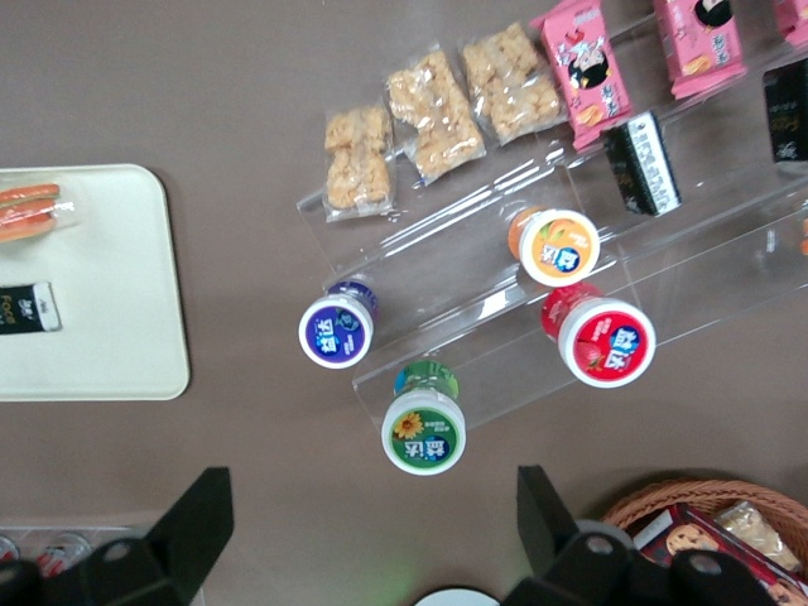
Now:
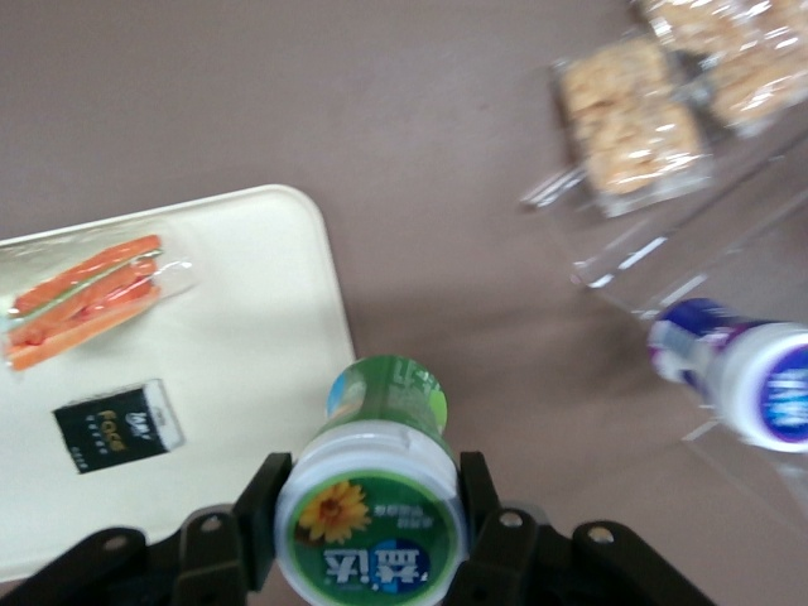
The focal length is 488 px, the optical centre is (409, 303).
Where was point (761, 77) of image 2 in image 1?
[436, 147]
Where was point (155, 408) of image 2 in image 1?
[40, 300]
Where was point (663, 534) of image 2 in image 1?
[384, 455]
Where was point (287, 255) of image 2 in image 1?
[141, 212]
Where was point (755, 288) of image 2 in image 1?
[458, 290]
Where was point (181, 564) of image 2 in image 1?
on the gripper
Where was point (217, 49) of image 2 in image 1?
[108, 67]
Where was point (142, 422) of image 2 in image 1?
[28, 307]
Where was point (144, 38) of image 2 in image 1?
[60, 50]
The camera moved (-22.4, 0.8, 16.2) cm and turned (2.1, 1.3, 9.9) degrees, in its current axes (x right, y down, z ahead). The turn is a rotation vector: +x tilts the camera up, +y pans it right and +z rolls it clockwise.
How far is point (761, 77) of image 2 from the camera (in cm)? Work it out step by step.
Same point in image 1: (436, 147)
Lens distortion: small
With the camera's turn undone = (436, 147) rotated by (-2.1, -1.3, -9.9) degrees = (399, 165)
Parallax in x = 399 - 761 = -362 px
Pixels from centre = 399 - 409 = -10 px
Depth = (focal length * move right - pixels from centre * move ahead) / parallax = (488 * (-22.4) - (-10) * 16.2) / (-362) = (-10931.2 - (-162)) / (-362) = -10769.2 / (-362) = 29.7 cm
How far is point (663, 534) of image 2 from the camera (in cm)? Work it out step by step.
Same point in image 1: (384, 455)
Lens distortion: small
With the camera's turn undone = (384, 455) rotated by (-2.1, -1.3, -9.9) degrees = (401, 478)
Parallax in x = 401 - 663 = -262 px
Pixels from centre = 401 - 409 = -8 px
Depth = (focal length * move right - pixels from centre * move ahead) / parallax = (488 * (-22.4) - (-8) * 16.2) / (-262) = (-10931.2 - (-129.6)) / (-262) = -10801.6 / (-262) = 41.2 cm
